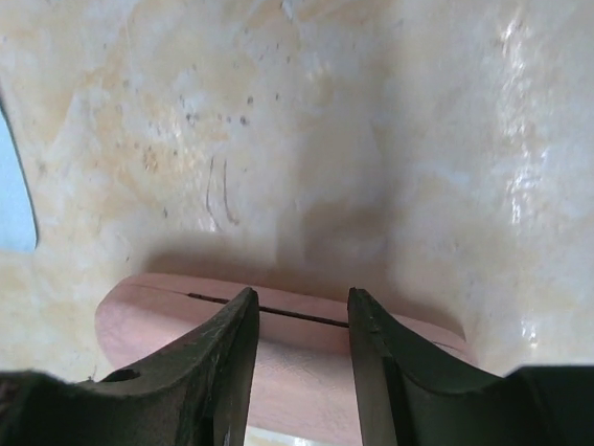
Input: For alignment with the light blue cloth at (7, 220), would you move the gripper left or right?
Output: left
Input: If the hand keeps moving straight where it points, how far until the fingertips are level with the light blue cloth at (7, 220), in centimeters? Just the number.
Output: 4.9
